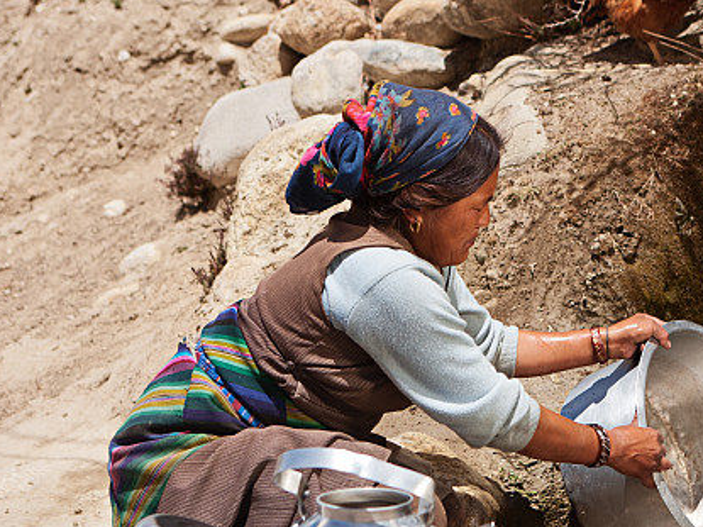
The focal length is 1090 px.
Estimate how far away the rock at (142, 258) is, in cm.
725.0
